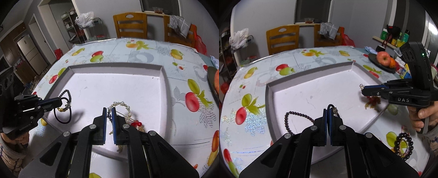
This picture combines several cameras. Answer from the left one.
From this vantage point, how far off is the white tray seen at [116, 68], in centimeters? 21.7 cm.
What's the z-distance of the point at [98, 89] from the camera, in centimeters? 21.1 cm.
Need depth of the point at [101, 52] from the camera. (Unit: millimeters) 346 mm.
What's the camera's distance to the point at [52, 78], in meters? 0.328 m.
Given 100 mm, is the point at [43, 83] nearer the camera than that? Nope.
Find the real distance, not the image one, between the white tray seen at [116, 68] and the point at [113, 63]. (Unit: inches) 0.7 in.
